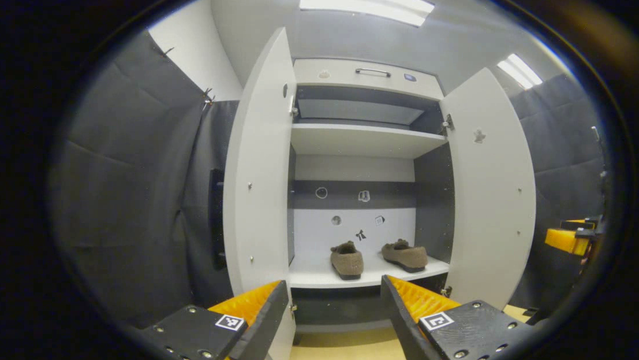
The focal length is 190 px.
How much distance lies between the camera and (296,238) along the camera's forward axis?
679 millimetres

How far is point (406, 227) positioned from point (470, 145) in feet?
1.554

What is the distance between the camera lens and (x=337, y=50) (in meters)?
1.775

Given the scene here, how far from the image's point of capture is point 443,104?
484mm

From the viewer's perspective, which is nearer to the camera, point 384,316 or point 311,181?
point 384,316

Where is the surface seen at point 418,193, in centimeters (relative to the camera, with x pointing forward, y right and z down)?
(70.0, 41.8, 6.0)

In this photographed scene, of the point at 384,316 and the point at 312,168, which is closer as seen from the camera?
the point at 384,316

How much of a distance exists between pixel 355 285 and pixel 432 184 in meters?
0.488

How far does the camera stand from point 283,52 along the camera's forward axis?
29.2 centimetres

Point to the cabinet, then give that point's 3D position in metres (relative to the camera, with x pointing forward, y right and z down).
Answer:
(363,76), at (0.501, 0.138, -0.385)

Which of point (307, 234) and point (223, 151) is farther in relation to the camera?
point (223, 151)

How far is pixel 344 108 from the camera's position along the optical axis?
660 millimetres

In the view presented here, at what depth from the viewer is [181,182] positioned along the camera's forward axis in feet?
2.955

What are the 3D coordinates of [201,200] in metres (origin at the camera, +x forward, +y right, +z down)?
(0.946, -0.715, 0.131)

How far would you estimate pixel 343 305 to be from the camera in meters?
0.515

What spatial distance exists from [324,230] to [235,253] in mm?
557

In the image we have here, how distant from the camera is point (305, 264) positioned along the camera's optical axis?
554 millimetres

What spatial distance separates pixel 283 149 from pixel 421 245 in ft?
2.134
